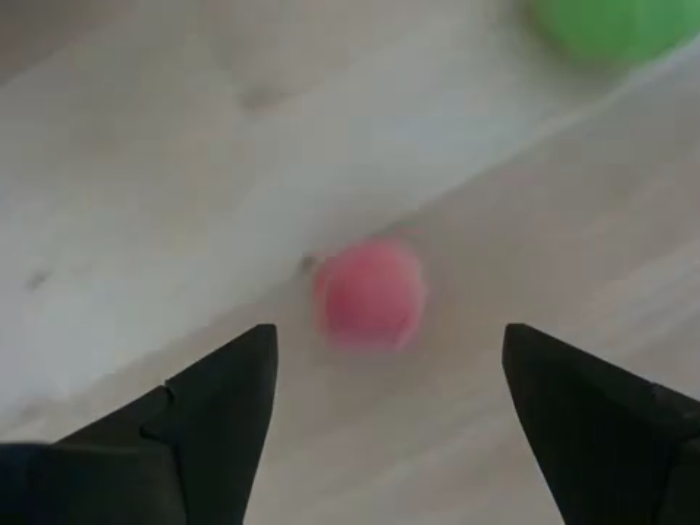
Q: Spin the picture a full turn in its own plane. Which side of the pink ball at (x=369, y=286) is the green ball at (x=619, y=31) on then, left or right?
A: right
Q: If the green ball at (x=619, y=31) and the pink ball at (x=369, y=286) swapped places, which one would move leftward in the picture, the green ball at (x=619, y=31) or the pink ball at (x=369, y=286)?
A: the green ball
